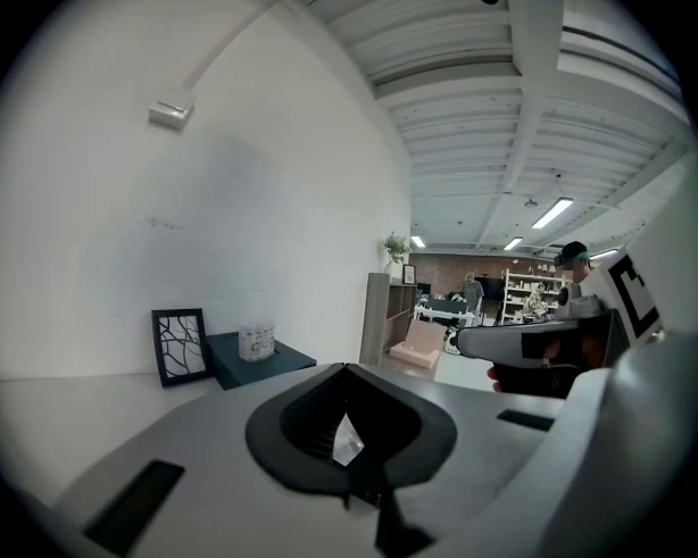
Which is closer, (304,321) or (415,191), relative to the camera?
(304,321)

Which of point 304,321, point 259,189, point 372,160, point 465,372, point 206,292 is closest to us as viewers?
point 206,292

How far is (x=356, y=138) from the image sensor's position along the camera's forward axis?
2.546 ft

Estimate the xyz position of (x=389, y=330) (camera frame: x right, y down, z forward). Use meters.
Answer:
(0.322, 0.407, 1.317)

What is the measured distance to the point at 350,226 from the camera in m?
0.793

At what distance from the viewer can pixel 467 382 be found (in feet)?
5.607

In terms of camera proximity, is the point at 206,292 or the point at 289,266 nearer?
the point at 206,292

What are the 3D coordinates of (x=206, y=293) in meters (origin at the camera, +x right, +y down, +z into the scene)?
(-0.323, 0.033, 0.321)

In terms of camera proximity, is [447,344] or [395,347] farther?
[447,344]

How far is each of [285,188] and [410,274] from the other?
1.355 meters

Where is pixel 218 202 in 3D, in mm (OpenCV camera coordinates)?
(-302, -179, 323)

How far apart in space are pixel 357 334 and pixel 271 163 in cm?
87.4

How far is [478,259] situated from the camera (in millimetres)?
3944

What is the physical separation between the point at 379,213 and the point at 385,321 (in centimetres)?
66.7

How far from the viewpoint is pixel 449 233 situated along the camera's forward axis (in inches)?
150.20

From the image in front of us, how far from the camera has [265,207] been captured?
429 millimetres

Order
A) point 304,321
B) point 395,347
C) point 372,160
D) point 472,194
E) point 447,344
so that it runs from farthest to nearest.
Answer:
point 447,344 > point 472,194 > point 395,347 > point 372,160 > point 304,321

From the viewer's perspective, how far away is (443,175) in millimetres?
2021

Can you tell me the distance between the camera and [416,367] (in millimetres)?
1027

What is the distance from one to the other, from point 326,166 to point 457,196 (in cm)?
270.9

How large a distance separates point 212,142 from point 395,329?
1464mm

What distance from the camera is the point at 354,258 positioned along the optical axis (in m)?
0.839

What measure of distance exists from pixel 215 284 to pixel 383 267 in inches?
39.16
